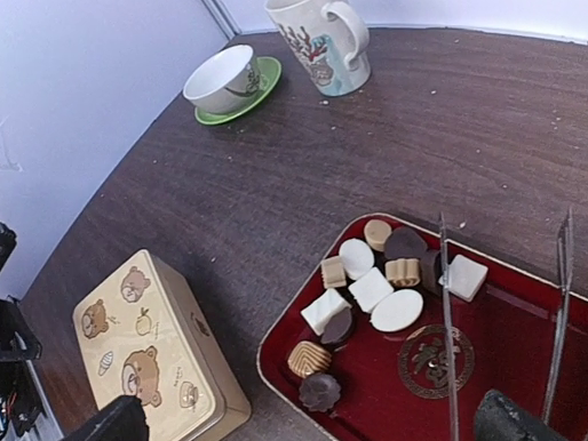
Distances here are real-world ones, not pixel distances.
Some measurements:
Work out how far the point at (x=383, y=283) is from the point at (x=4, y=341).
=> It's about 370 millimeters.
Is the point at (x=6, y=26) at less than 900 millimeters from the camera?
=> Yes
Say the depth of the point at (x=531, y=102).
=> That's 331 millimeters.
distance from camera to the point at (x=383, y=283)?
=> 283 millimeters or so.
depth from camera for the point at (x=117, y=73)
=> Approximately 647 millimeters.
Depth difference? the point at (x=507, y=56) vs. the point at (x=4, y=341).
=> Roughly 75 millimeters.
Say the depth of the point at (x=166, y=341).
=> It's 298 millimeters away.
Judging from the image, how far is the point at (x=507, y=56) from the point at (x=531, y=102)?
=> I get 88 millimeters.
